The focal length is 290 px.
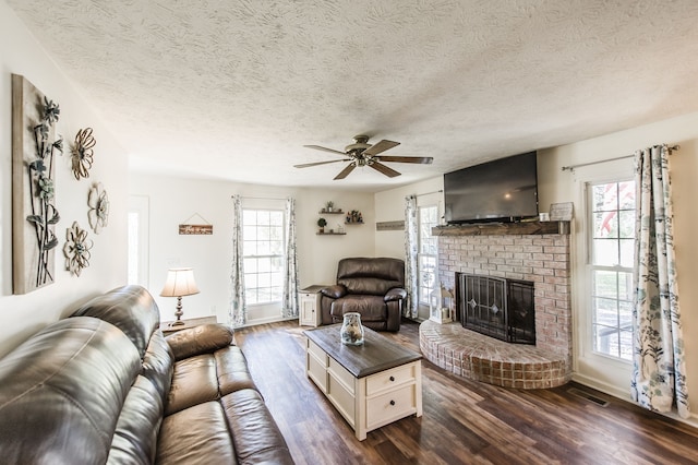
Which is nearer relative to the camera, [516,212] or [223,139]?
[223,139]

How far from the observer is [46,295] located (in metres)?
1.43

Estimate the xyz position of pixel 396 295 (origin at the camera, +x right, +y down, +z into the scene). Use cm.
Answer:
(75, 99, 450)

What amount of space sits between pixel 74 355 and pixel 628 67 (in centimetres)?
298

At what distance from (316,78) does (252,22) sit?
49cm

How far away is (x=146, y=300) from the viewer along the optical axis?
2.30m

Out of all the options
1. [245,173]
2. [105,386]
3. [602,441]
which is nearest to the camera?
[105,386]

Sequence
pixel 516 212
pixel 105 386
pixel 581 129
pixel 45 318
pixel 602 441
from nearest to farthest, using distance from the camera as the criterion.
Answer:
pixel 105 386 → pixel 45 318 → pixel 602 441 → pixel 581 129 → pixel 516 212

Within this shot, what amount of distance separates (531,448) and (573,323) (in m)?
1.48

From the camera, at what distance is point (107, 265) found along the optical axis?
238 cm

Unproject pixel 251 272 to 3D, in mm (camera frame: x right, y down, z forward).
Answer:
(-1697, 692, 4980)

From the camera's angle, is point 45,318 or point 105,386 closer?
point 105,386

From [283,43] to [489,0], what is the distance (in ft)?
2.99

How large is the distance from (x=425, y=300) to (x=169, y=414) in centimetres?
400

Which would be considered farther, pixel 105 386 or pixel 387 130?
pixel 387 130

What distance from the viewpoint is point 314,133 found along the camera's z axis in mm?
2564

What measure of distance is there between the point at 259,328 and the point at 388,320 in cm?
213

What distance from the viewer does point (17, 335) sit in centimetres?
120

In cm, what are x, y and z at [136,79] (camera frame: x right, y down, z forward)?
(-124, -90, 168)

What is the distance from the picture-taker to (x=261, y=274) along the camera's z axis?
5.07 metres

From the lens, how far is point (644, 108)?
2.14 metres

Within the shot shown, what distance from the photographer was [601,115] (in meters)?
2.25

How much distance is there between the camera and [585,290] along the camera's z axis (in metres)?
2.88
